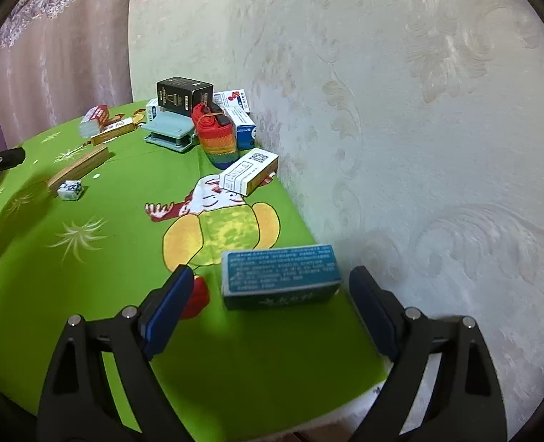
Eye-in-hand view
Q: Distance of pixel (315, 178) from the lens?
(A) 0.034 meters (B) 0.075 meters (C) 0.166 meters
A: C
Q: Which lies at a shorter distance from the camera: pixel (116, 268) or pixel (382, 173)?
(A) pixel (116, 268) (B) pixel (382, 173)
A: B
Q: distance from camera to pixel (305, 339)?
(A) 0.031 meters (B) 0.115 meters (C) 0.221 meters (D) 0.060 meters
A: B
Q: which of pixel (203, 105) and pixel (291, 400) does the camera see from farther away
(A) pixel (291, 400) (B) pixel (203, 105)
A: B
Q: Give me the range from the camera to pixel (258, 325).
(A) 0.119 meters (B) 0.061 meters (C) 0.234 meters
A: A
